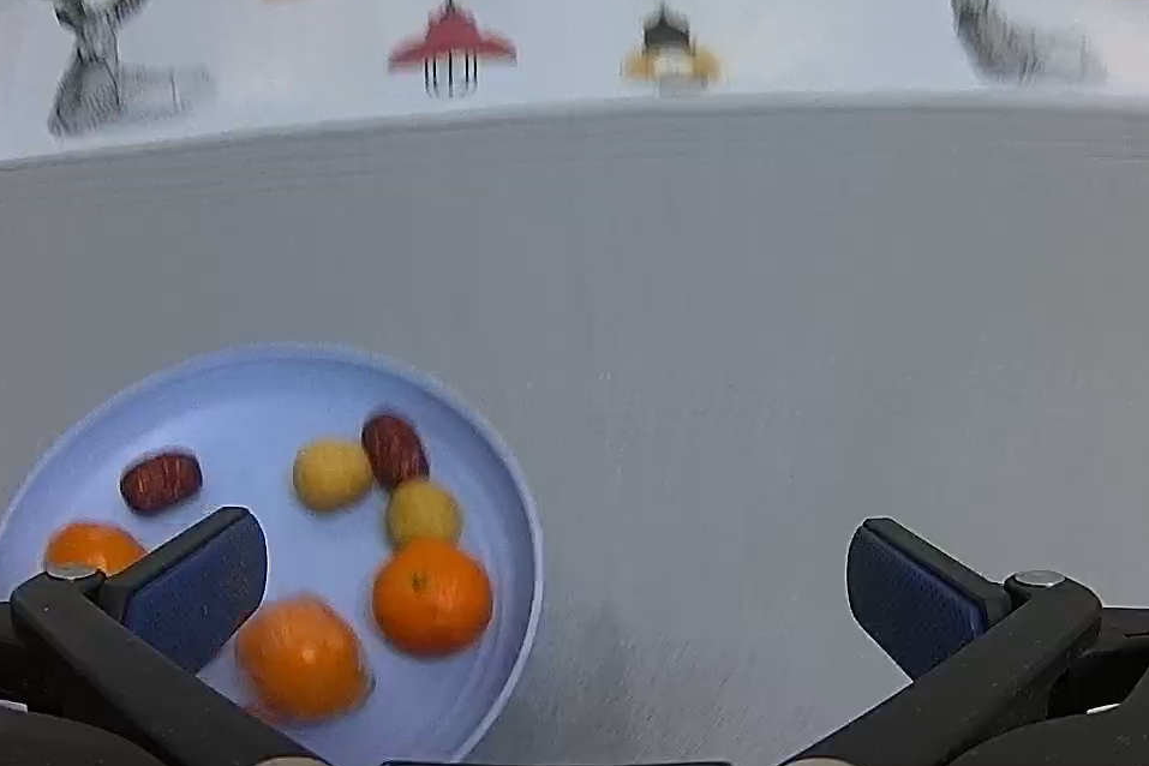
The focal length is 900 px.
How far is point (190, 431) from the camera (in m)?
0.336
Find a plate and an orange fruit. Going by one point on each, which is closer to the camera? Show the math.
Plate: at (241, 407), depth ≈ 34.2 cm
Orange fruit: at (435, 592), depth ≈ 26.1 cm
Comparison: 26.1 < 34.2
Closer to the camera: orange fruit
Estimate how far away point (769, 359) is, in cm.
36.9
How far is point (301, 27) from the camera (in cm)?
55.4
